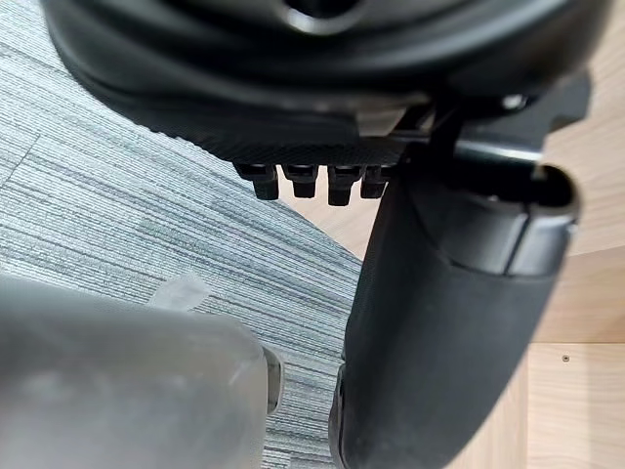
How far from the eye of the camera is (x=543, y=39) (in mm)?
38

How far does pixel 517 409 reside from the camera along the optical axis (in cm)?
54.2

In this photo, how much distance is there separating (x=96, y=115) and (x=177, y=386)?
20.42 inches

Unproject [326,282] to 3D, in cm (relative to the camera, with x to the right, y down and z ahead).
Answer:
(0.2, 6.6, 56.7)

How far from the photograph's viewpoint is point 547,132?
0.047m

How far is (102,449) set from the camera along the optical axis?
0.088m

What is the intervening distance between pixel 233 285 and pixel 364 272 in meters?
0.448

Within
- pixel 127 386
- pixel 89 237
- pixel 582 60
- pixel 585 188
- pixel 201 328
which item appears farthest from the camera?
pixel 89 237

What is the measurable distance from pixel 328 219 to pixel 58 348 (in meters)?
0.409

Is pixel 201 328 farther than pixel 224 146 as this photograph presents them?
Yes

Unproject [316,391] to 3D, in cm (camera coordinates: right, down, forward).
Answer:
(-1.6, 24.8, 50.7)

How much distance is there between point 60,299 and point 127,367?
32 millimetres

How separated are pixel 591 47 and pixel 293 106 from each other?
45 mm

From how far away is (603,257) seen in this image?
12.38 inches

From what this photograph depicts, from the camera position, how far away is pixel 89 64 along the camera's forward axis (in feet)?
0.149

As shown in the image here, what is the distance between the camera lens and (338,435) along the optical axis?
0.262 ft

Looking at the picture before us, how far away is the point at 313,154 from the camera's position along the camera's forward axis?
7.3 cm

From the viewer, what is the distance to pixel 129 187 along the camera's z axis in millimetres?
446

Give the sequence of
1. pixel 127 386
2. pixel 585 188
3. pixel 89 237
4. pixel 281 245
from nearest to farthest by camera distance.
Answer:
pixel 127 386 < pixel 585 188 < pixel 89 237 < pixel 281 245

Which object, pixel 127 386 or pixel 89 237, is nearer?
pixel 127 386

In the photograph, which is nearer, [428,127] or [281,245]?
[428,127]

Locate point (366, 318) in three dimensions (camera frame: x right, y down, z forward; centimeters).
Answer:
(0.9, 1.5, 6.4)

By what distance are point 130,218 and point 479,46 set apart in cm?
50.7
